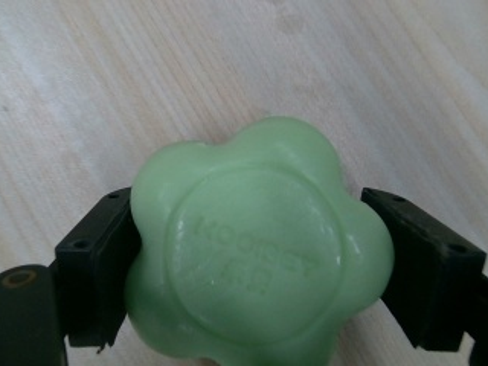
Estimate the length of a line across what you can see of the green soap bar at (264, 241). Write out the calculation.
Actual size ≈ 5.3 cm
Endpoints: (144, 241), (389, 241)
Size in pixels = 389 - 144 = 245 px
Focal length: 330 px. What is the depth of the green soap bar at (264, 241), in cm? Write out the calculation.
Depth = focal length × actual size / size in pixels = 330 × 5.3 / 245 = 7.1 cm
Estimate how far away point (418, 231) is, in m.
0.072
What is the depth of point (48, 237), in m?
0.105
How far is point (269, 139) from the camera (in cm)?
6.9
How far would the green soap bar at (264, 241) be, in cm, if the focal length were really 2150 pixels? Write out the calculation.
Depth = focal length × actual size / size in pixels = 2150 × 5.3 / 245 = 46.5 cm
